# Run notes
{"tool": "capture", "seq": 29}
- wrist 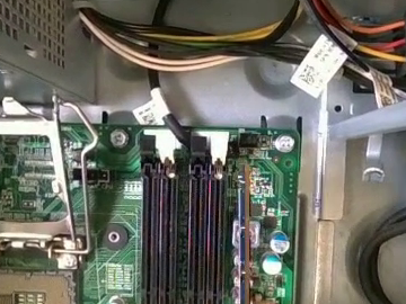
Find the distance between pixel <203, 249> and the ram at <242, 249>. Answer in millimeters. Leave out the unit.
16
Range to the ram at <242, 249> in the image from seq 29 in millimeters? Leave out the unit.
187
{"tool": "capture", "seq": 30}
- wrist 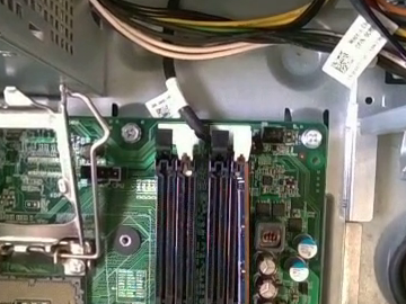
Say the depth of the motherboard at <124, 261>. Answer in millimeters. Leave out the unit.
179
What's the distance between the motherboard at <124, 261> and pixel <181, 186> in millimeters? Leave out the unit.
39
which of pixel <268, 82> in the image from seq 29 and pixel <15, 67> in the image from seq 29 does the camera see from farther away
pixel <268, 82> in the image from seq 29
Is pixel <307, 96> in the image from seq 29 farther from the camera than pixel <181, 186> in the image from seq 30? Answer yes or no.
yes
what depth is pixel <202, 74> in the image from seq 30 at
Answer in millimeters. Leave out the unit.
189
